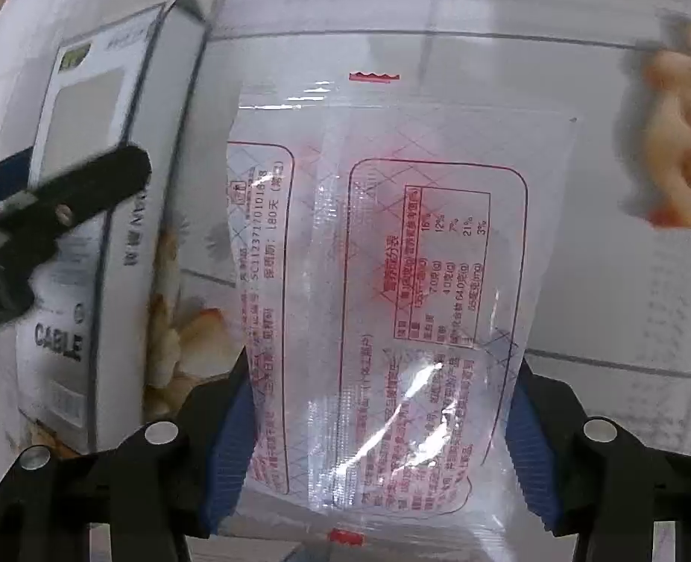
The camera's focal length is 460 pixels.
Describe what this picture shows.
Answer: Black gripper fingers are positioned around a clear plastic packet with red Chinese printing, with a cable box to the left and light tan objects nearby on a pale tiled surface.
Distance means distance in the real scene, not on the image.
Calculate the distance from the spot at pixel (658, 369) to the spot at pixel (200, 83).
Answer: 19.1 centimetres
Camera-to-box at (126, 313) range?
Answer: 16.7 centimetres
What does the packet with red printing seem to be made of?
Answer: Clear plastic
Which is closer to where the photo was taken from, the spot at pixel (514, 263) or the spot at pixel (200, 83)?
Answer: The spot at pixel (514, 263)
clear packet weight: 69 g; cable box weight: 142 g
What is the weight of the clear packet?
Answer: 69 g
